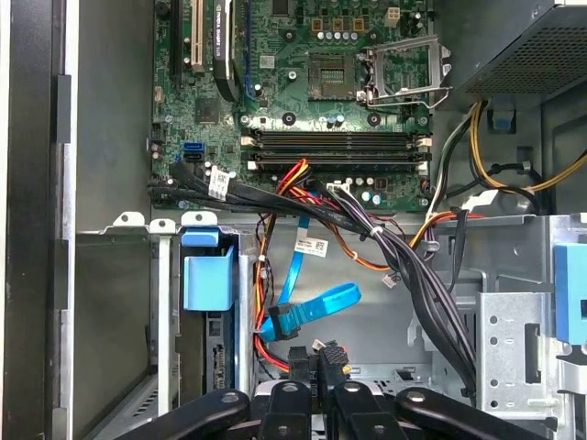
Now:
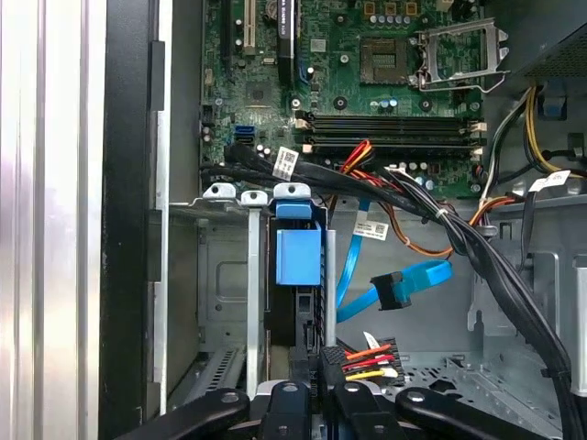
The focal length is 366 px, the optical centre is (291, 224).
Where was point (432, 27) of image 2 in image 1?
[380, 43]
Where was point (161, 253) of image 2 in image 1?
[68, 281]
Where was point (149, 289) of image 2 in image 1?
[55, 316]
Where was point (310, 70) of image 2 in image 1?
[257, 87]
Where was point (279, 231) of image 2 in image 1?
[186, 258]
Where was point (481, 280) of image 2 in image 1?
hidden
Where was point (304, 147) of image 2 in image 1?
[249, 164]
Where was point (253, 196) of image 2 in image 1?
[162, 224]
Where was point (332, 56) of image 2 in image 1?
[281, 72]
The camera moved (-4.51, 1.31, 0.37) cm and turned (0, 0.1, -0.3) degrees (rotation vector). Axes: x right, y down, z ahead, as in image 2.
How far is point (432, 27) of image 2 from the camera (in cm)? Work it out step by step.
In image 1: (380, 43)
Lens distortion: small
With the camera's turn undone = (380, 43) rotated by (0, -0.1, 0.3) degrees = (380, 44)
Shift in x = 380 − 432 = -52 px
Pixels from centre = 380 − 291 = 89 px
Depth = (focal length × move right − pixels from centre × move ahead) / shift = (366 × (-4.51) − 89 × 0.37) / (-52) = (-1650.66 − 32.93) / (-52) = -1683.59 / (-52) = 32.4 cm
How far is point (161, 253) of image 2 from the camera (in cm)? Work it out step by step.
In image 1: (68, 281)
Lens distortion: small
With the camera's turn undone = (68, 281) rotated by (0, -0.1, 0.3) degrees = (67, 280)
Shift in x = 67 − 161 = -94 px
Pixels from centre = 67 − 291 = -224 px
Depth = (focal length × move right − pixels from centre × move ahead) / shift = (366 × (-4.51) − (-224) × 0.37) / (-94) = (-1650.66 − (-82.88)) / (-94) = -1567.78 / (-94) = 16.7 cm
